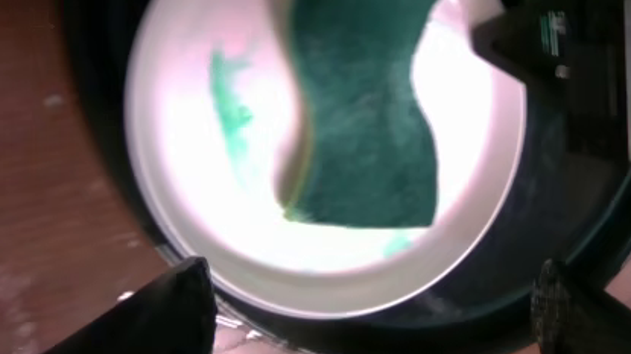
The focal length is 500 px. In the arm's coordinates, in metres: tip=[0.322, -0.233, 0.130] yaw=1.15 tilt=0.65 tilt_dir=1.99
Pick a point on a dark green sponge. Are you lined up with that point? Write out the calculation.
Dark green sponge: pixel (365, 0)
Spot straight below the gripper: (235, 190)
Offset right in the picture ≈ 0.045 m
Offset up in the picture ≈ 0.080 m
Picture right, in the arm's axes = (cos(yaw), sin(yaw)) = (cos(1.15), sin(1.15)) = (0.408, 0.913)
Picture up, in the arm's axes = (-sin(yaw), cos(yaw)) = (-0.913, 0.408)
Move = offset right × picture right + offset up × picture up = 0.045 × (0.408, 0.913) + 0.080 × (-0.913, 0.408) = (-0.055, 0.074) m
Target = tip + move = (0.322, -0.233) + (-0.055, 0.074) = (0.267, -0.159) m
Distance to move = √((-0.055)² + 0.074²) = 0.092 m
Lined up (within 0.02 m)? 0.092 ≥ 0.02, so no
